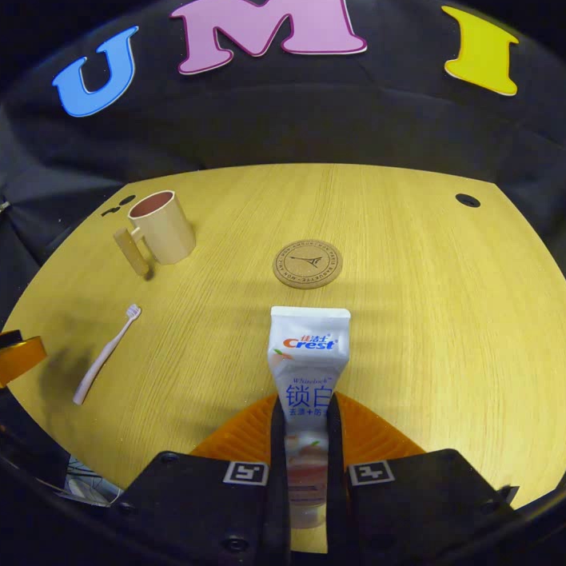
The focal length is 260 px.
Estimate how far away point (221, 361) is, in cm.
26.2
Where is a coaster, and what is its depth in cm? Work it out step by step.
Pixel: (308, 265)
Edge pixels: (273, 264), (340, 264)
Size in the image = 340 - 273 = 67 px
True size ≈ 9.2 cm
Distance = focal length × true size / size in the image = 260 × 9.2 / 67 = 35.7 cm
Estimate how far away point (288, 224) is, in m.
0.416
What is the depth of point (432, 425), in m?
0.190
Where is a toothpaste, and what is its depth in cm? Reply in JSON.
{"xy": [308, 350], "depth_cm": 11.8}
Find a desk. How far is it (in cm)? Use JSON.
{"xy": [463, 326], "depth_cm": 25.9}
